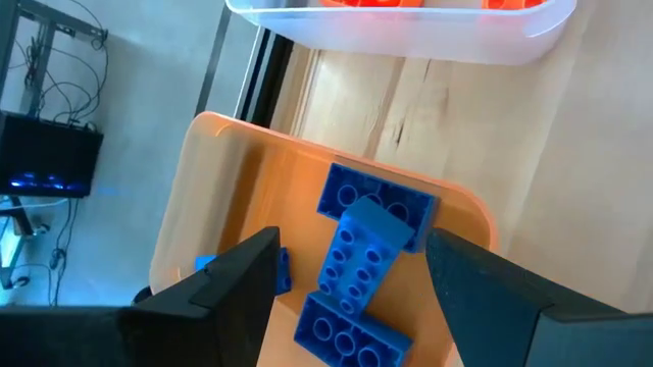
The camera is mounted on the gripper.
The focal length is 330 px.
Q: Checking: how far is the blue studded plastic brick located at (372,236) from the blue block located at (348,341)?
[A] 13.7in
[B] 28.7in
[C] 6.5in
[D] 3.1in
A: [D]
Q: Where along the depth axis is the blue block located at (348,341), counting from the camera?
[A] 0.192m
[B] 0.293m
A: [A]
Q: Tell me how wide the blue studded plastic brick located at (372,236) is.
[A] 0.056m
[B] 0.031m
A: [B]
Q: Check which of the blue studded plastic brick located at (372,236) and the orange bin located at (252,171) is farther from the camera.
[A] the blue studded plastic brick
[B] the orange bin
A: [B]
